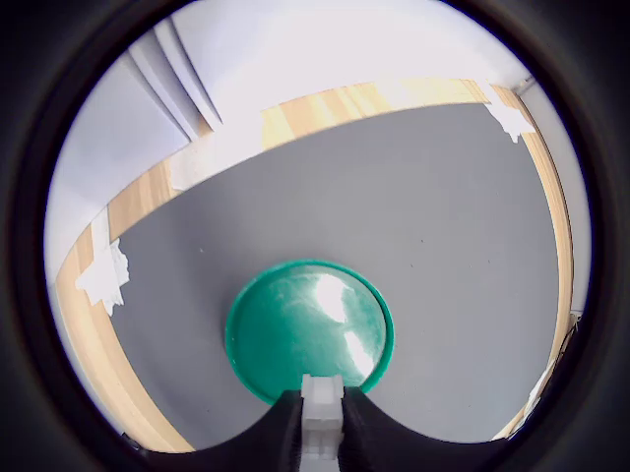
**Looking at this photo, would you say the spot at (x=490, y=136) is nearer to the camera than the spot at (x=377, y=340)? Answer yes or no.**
No

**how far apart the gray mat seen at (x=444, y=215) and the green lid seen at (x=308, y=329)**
The green lid seen at (x=308, y=329) lies at a distance from the gray mat seen at (x=444, y=215) of about 9.9 centimetres.

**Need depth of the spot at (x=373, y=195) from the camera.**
Relative to the camera, the spot at (x=373, y=195) sits at a depth of 14.5 centimetres.

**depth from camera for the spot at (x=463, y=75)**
From the viewpoint of this photo, the spot at (x=463, y=75) is 15.3 centimetres away.

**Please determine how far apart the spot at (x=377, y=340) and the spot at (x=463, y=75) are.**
The spot at (x=463, y=75) lies at a distance from the spot at (x=377, y=340) of about 22.6 centimetres.

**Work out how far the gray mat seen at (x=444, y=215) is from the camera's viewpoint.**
The image puts the gray mat seen at (x=444, y=215) at a depth of 14.7 centimetres.

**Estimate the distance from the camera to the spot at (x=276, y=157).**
The distance between the lens and the spot at (x=276, y=157) is 14.3 centimetres.

